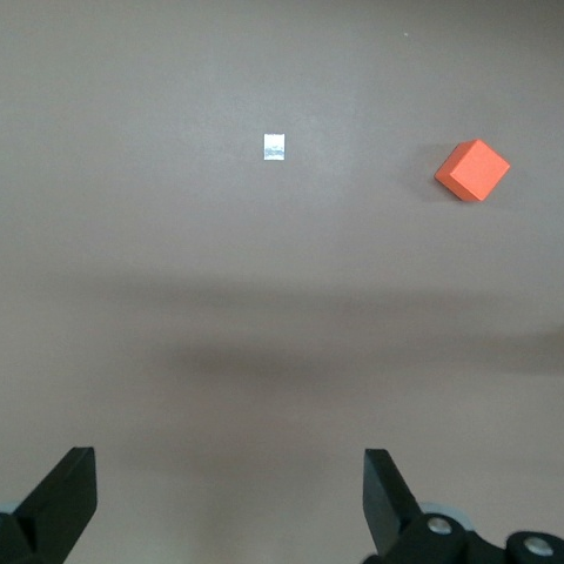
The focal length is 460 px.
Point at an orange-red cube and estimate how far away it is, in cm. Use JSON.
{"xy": [474, 169], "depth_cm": 50.0}
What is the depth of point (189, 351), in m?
0.59
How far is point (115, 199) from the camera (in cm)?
55.1
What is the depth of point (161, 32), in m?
0.52
